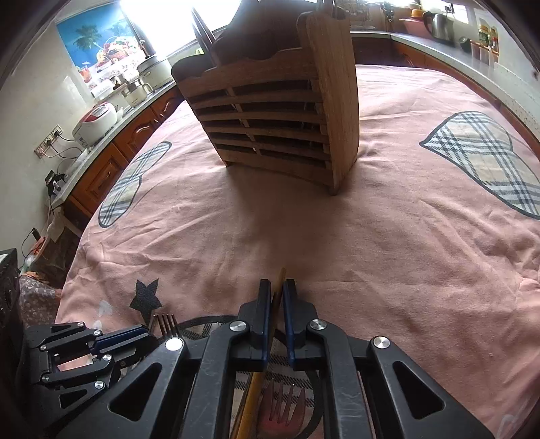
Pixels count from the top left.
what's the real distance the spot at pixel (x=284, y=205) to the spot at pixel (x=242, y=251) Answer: 2.0 inches.
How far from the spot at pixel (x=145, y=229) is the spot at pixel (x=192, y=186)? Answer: 3.0 inches.
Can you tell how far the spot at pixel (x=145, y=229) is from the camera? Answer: 8.3 inches.
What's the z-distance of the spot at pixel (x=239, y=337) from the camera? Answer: 2.9 inches.
